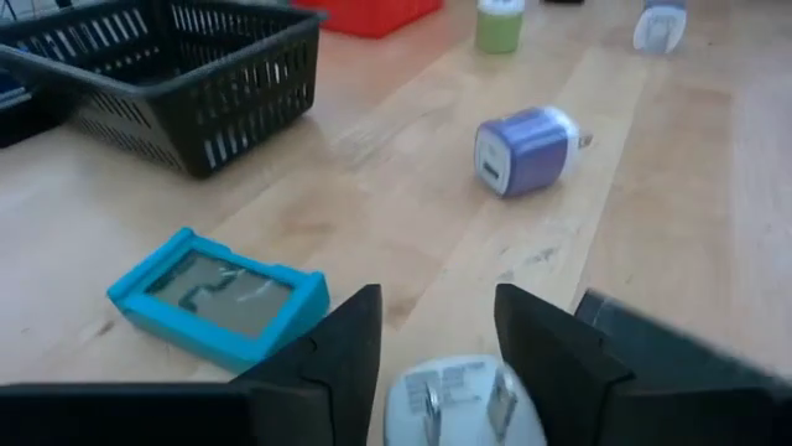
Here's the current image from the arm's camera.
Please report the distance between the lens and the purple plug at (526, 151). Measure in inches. 6.4 in.
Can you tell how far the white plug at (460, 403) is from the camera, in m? 0.076 m.
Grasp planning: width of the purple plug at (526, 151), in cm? 4.8 cm.
